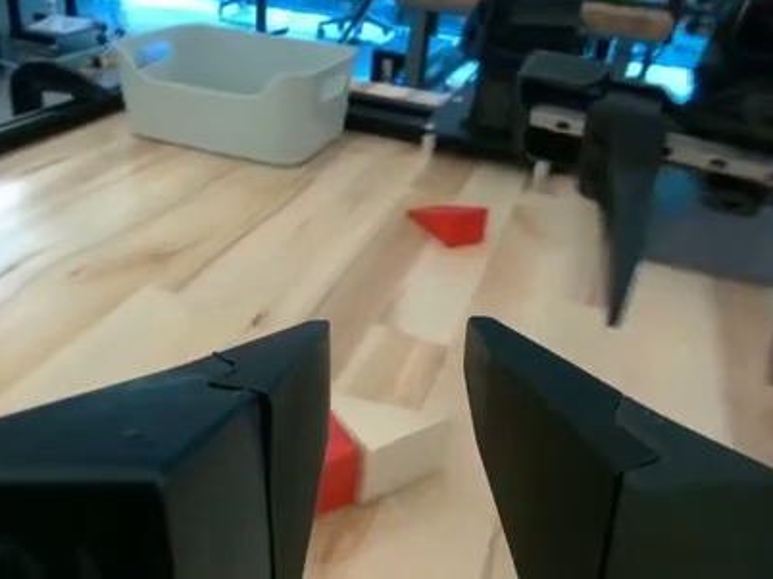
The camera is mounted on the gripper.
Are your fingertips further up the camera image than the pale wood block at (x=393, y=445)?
Yes.
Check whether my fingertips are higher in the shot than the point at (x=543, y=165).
No.
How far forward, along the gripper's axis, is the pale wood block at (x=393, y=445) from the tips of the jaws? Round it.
About 10cm.
